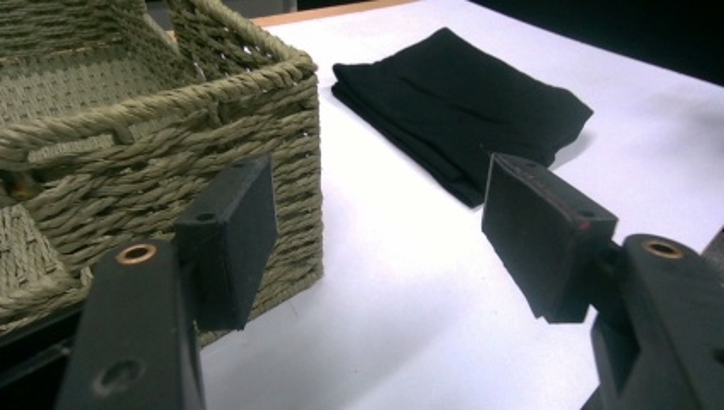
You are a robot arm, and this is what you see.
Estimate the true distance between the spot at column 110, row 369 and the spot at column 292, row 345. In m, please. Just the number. 0.13
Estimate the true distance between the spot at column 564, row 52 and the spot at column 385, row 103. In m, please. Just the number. 0.32
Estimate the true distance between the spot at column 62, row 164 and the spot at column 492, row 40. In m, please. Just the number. 0.52
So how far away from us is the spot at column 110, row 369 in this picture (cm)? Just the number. 5
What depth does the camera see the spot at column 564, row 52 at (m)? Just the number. 0.48
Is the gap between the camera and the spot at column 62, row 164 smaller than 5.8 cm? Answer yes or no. no
